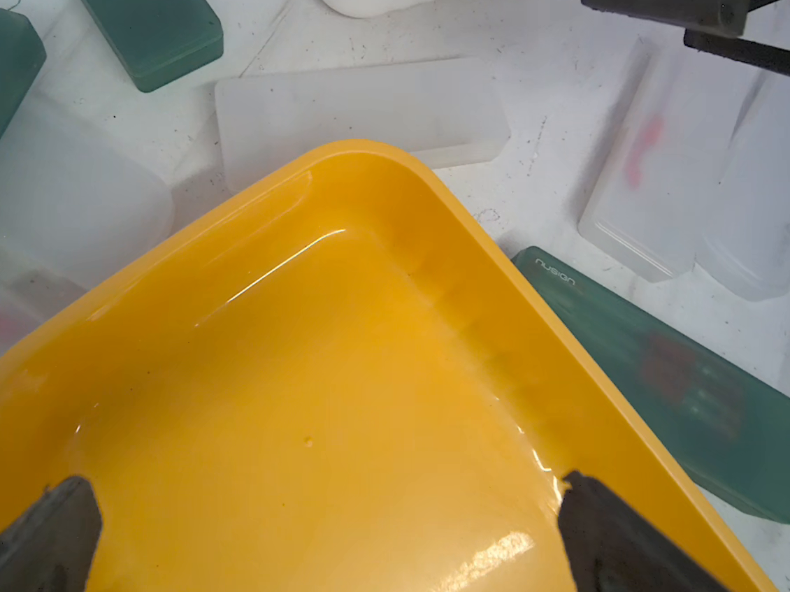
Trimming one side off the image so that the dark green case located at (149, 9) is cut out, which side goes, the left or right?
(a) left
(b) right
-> (a)
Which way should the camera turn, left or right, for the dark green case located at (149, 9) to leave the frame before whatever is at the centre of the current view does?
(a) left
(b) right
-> (b)
